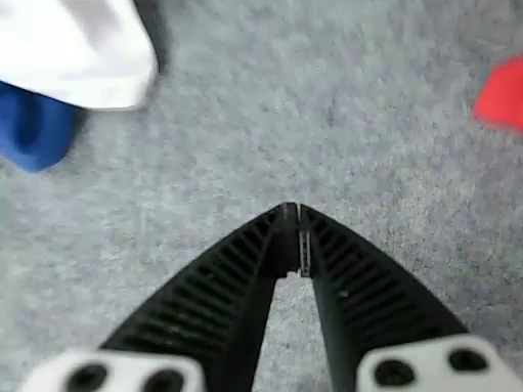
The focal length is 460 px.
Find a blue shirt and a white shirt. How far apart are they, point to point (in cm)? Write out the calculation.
Blue shirt: pixel (36, 131), depth ~ 20.7 cm
White shirt: pixel (61, 3), depth ~ 17.7 cm
Difference in the image plane ~ 5.5 cm
Depth difference = 20.7 - 17.7 = 3.0 cm
Total distance = sqrt(difference in the image plane**2 + depth difference**2) = sqrt(5.5**2 + 3.0**2) = 6.3 cm
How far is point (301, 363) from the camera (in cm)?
26.1
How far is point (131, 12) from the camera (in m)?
0.20
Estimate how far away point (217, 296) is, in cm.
9.3
